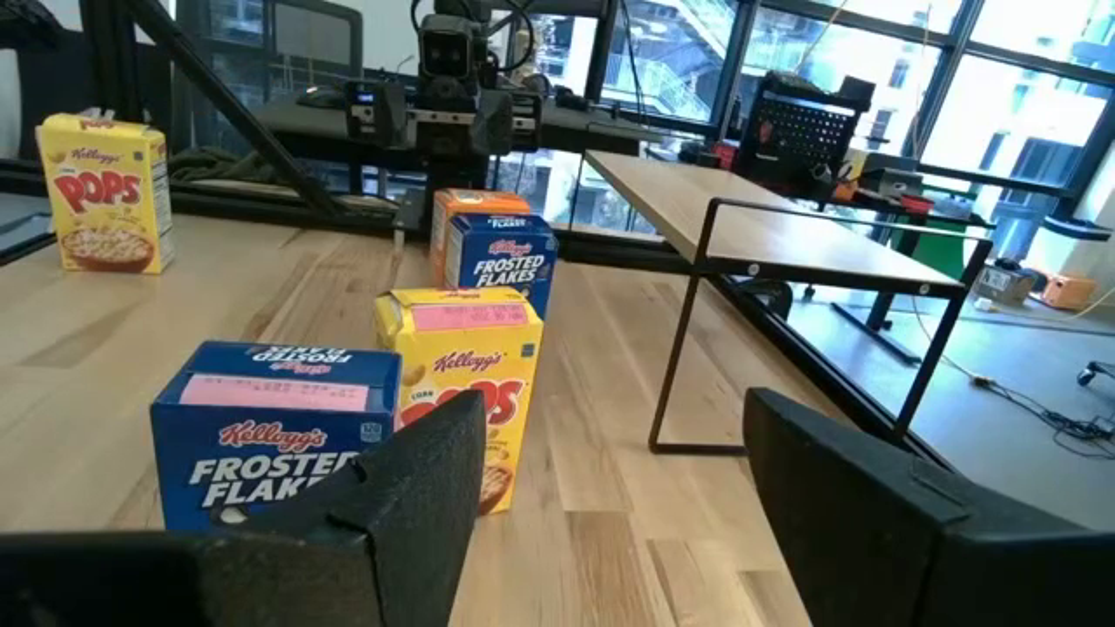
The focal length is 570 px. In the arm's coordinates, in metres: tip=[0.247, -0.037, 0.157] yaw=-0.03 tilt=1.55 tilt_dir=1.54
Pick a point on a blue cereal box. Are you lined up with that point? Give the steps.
Blue cereal box: at (269, 411)
Going straight down, the gripper lands: below the picture
Offset right in the picture: about -0.098 m
Offset up in the picture: about 0.059 m
Picture right, in the arm's axes = (cos(yaw), sin(yaw)) = (cos(-0.03), sin(-0.03)) = (1.000, -0.030)
Picture up, in the arm's axes = (-sin(yaw), cos(yaw)) = (0.030, 1.000)
Move = offset right * picture right + offset up * picture up = -0.098 * (1.000, -0.030) + 0.059 * (0.030, 1.000) = (-0.096, 0.062) m
Target = tip + move = (0.247, -0.037) + (-0.096, 0.062) = (0.151, 0.025) m
Length of the move = sqrt((-0.096)^2 + 0.062^2) = 0.114 m
Lined up (within 0.02 m)? 0.114 >= 0.02, so no
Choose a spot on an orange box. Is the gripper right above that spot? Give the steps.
Orange box: at (455, 201)
Going straight down, the gripper lands: below the picture
Offset right in the picture: about -0.094 m
Offset up in the picture: about 0.345 m
Picture right, in the arm's axes = (cos(yaw), sin(yaw)) = (cos(-0.03), sin(-0.03)) = (1.000, -0.030)
Picture up, in the arm's axes = (-sin(yaw), cos(yaw)) = (0.030, 1.000)
Move = offset right * picture right + offset up * picture up = -0.094 * (1.000, -0.030) + 0.345 * (0.030, 1.000) = (-0.084, 0.348) m
Target = tip + move = (0.247, -0.037) + (-0.084, 0.348) = (0.163, 0.311) m
Length of the move = sqrt((-0.084)^2 + 0.348^2) = 0.358 m
Lined up (within 0.02 m)? 0.358 >= 0.02, so no
